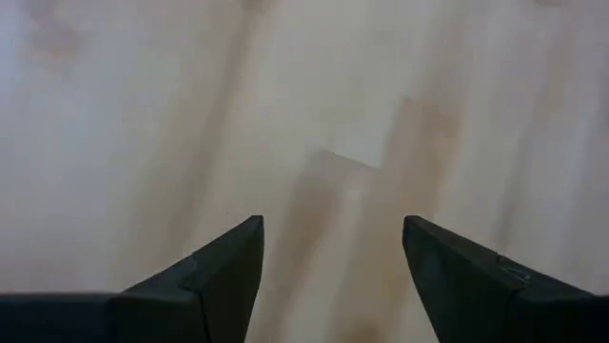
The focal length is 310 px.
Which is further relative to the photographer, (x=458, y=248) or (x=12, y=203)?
(x=12, y=203)

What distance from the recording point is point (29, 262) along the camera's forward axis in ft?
0.548

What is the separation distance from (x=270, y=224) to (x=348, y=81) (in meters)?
0.098

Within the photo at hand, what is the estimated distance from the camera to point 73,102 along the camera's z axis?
6.74 inches

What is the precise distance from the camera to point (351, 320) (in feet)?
0.605

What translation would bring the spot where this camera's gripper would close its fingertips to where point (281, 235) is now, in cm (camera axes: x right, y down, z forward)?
(-2.5, 1.7, 7.2)

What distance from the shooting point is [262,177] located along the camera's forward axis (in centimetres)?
18.1

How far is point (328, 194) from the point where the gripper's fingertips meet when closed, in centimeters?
7.6

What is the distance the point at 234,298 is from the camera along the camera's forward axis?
75 millimetres

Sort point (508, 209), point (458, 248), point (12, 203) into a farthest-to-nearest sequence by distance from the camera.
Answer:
point (508, 209) → point (12, 203) → point (458, 248)

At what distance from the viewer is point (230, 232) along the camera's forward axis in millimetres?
90

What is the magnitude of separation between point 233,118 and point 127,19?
0.272 feet

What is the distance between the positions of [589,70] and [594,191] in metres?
0.081

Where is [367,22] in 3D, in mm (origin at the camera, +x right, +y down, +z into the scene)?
(37, -94, 190)

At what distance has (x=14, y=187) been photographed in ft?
0.548

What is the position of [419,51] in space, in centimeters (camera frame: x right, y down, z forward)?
(7.0, -7.7, 19.3)

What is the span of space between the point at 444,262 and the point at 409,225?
0.90 inches

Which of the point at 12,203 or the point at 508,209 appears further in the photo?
the point at 508,209

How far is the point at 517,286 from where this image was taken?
0.059 meters

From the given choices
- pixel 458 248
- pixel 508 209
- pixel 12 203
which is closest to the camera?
pixel 458 248

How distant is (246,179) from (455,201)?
0.129 metres

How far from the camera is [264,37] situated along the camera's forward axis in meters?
0.183

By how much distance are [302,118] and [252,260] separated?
112 mm

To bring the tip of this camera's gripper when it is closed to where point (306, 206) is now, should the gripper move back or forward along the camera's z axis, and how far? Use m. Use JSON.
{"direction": "forward", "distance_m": 0.074}

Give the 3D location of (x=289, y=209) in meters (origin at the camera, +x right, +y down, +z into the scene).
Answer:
(-0.010, 0.020, 0.182)

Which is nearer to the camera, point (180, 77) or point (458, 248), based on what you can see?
point (458, 248)

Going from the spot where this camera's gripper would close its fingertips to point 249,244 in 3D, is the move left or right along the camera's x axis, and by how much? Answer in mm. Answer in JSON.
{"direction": "left", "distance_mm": 26}
